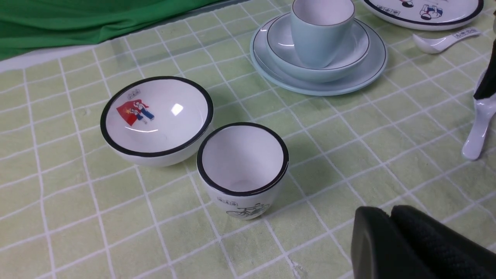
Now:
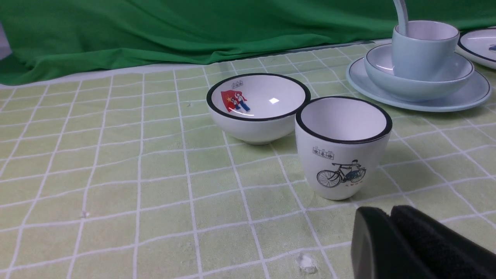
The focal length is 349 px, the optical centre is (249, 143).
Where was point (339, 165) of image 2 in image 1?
[244, 208]
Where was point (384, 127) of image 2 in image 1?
[281, 164]
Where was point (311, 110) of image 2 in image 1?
[213, 148]
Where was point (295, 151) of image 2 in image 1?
hidden
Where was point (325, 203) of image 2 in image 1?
[238, 224]
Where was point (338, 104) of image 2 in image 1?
[239, 133]
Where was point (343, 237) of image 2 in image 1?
[255, 262]
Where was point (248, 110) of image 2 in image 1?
[151, 118]
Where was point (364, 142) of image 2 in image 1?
[263, 191]
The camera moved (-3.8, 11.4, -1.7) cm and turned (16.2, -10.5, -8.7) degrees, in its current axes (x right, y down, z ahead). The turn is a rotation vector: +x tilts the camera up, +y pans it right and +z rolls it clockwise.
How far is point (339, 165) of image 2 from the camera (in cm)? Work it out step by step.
Match in image 1: (244, 208)
Lens distortion: small
Corrected for the turn = (244, 208) rotated by (-16.2, 10.5, 8.7) degrees = (292, 324)
Shift in y = 324 - 165 = 159 px
Pixels from centre = 324 - 143 = 181 px
Depth = (focal length * move down - pixels from centre * move ahead) / shift = (349 * 11.4 - 181 * (-1.7)) / 159 = (3978.6 - (-307.7)) / 159 = 4286.3 / 159 = 27.0 cm
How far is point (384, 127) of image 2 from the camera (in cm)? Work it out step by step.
Match in image 1: (281, 164)
Lens distortion: small
Corrected for the turn = (281, 164) rotated by (-16.2, 10.5, 8.7) degrees = (340, 281)
Shift in y = 281 - 127 = 154 px
Pixels from centre = 281 - 143 = 138 px
Depth = (focal length * move down - pixels from centre * move ahead) / shift = (349 * 11.4 - 138 * (-1.7)) / 154 = (3978.6 - (-234.6)) / 154 = 4213.2 / 154 = 27.4 cm
